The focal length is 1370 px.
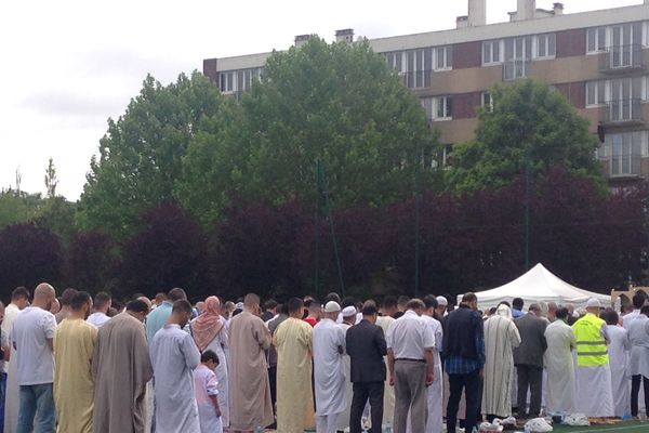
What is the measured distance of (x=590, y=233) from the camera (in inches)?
1694

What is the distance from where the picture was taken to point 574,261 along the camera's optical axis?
4331cm

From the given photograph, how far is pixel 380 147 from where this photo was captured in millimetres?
58406

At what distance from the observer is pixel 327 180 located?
55.4 m

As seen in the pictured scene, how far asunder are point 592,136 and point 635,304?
1371 inches

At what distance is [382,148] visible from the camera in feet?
192

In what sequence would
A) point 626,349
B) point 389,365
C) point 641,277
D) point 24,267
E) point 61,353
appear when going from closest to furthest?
point 61,353 → point 389,365 → point 626,349 → point 641,277 → point 24,267

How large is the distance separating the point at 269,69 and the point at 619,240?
76.6 ft

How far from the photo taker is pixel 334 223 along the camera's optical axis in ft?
147

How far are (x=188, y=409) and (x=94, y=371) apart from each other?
3.87 feet

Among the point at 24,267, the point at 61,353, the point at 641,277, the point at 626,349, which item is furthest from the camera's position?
the point at 24,267

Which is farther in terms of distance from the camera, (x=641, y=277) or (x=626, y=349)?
(x=641, y=277)

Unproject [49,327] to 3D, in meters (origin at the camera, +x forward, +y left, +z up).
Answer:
(16.25, 3.26, -1.31)

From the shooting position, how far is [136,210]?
6544 centimetres

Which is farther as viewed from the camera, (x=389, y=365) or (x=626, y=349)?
(x=626, y=349)

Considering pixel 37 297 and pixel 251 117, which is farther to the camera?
pixel 251 117

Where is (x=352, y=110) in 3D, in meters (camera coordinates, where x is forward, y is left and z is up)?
(59.03, -1.19, 4.54)

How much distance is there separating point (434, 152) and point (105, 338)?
164 ft

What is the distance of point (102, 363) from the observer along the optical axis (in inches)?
592

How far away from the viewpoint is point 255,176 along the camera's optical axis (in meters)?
58.1

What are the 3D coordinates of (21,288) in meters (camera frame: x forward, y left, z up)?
(18.69, 4.14, -0.98)

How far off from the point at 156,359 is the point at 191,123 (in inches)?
2143

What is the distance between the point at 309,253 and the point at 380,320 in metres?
23.3
